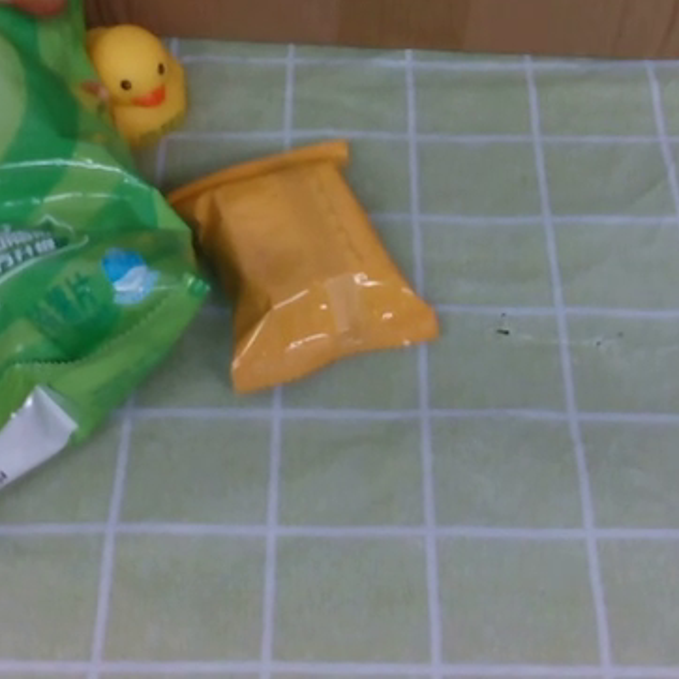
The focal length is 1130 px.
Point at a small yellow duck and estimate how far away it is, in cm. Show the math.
Pixel: (135, 81)
Endpoints: (122, 24), (160, 132)
Span in pixels = √((160 − 122)² + (132 − 24)²) = 114 px
Real span ≈ 4.2 cm
Distance = focal length × real span / span in pixels = 1130 × 4.2 / 114 = 41.6 cm
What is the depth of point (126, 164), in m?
0.357
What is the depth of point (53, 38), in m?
0.380
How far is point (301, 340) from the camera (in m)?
0.364
